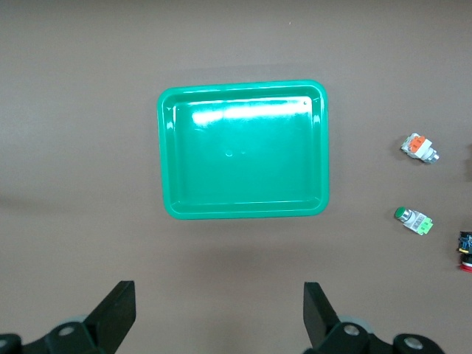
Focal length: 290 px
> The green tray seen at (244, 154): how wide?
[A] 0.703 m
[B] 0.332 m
B
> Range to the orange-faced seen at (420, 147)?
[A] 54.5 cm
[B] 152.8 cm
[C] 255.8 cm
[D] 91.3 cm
A
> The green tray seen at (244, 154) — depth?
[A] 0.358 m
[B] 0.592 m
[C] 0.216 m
B
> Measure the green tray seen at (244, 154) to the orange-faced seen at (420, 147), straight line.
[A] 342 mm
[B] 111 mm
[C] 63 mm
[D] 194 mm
A
